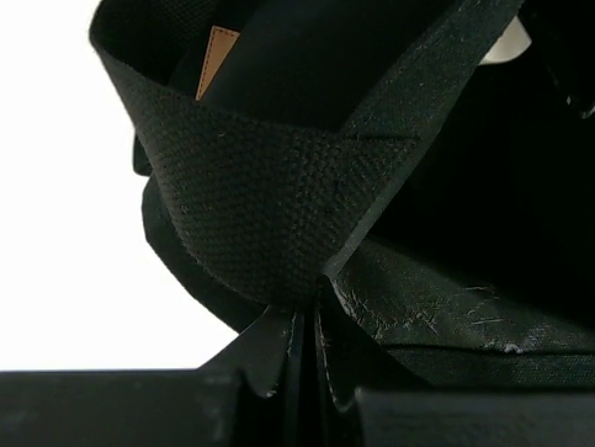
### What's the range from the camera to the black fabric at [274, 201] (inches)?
Its depth is about 3.7 inches.

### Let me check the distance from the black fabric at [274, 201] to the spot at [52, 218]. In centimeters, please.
About 21.4 centimeters, straight-line.

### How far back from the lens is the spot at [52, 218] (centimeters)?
It's 26.4 centimeters away.

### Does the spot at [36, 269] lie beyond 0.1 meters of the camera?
yes

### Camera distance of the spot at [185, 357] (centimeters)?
Close to 32.1 centimeters.

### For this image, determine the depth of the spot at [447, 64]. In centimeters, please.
Close to 10.6 centimeters.

